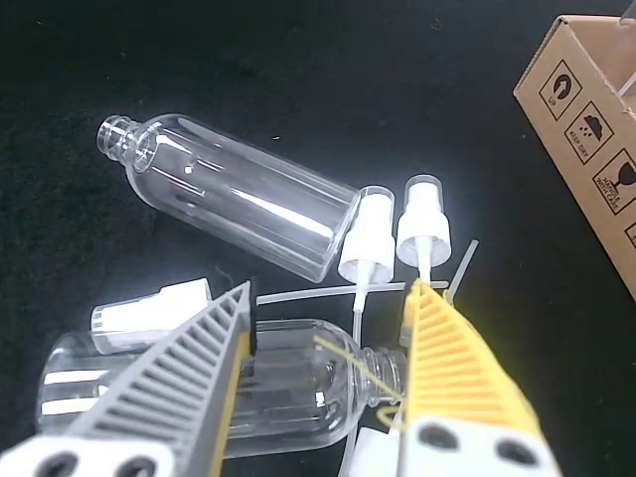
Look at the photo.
Let me know the depth of the point at <512, 165>. Answer in a sentence.
Answer:
By my estimate, the point at <512, 165> is 0.262 meters from the camera.
Which object has the greater depth, the point at <573, 341> or the point at <62, 104>? Answer in a sentence.
Answer:
Comparing the point at <573, 341> with the point at <62, 104>, the object at greater depth is the point at <62, 104>.
How much distance separates the camera from the point at <25, 73>? Answer in a sentence.
Answer:
The point at <25, 73> sits 0.263 meters from the camera.
What distance separates the point at <392, 101> from the point at <512, 165>? Answer in a sentence.
Answer:
Between the point at <392, 101> and the point at <512, 165>, the distance is 0.081 meters.
Which has the lower depth value, the point at <313, 247> or the point at <392, 101>? Answer in a sentence.
Answer:
Between the point at <313, 247> and the point at <392, 101>, the one that comes first in depth is the point at <313, 247>.
So how far away from us is the point at <140, 279> in this picture? Answer in a sentence.
Answer:
From where the picture was taken, the point at <140, 279> is about 0.199 meters away.
How far is the point at <25, 73> located from the point at <313, 247>? Reply in plain English.
Answer:
Straight-line distance, the point at <25, 73> to the point at <313, 247>: 0.208 meters.
